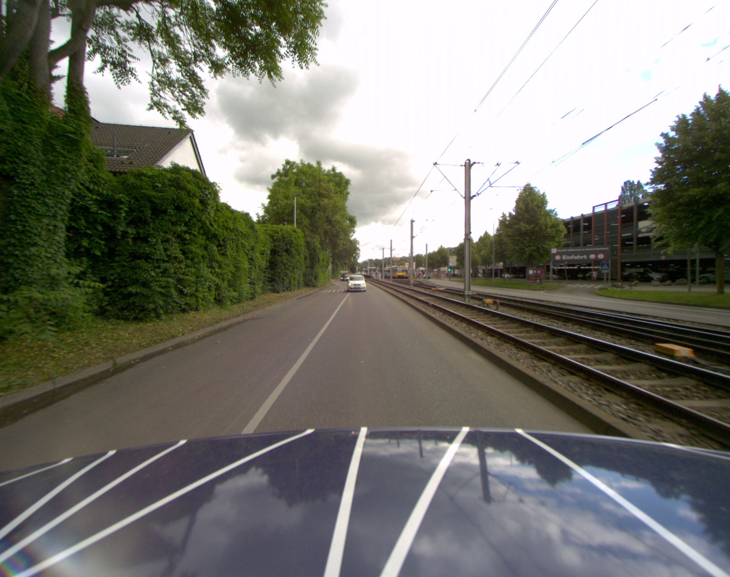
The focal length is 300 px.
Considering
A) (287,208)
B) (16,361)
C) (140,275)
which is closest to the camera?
(16,361)

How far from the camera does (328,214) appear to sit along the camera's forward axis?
26.7m

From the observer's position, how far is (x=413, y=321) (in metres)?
10.3

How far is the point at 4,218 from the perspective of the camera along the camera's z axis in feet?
17.1

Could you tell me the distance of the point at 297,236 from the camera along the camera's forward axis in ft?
68.7

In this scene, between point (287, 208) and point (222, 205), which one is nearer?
point (222, 205)

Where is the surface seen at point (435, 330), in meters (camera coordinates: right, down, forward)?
(2.00, 1.18, 8.64)

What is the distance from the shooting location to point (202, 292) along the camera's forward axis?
9851 millimetres

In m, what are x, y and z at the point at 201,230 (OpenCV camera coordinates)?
(-5.18, -1.84, 9.43)

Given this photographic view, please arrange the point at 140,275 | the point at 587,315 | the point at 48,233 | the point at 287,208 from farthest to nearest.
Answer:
the point at 287,208 > the point at 587,315 > the point at 140,275 > the point at 48,233

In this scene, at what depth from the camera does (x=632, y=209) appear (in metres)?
43.5

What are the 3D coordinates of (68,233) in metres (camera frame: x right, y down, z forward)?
(-6.75, -1.26, 6.79)

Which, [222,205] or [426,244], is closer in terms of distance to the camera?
[222,205]

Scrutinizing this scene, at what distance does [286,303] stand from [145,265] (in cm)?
919

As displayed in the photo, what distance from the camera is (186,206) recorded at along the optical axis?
835 cm

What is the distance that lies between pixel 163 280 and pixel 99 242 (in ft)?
5.54

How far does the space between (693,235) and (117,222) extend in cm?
2712

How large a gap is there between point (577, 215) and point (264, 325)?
58127 mm

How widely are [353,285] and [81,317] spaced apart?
20631 millimetres

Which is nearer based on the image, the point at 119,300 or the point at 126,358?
the point at 126,358

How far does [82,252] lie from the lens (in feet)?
22.7

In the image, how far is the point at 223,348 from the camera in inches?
286

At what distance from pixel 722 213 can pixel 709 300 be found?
492 cm
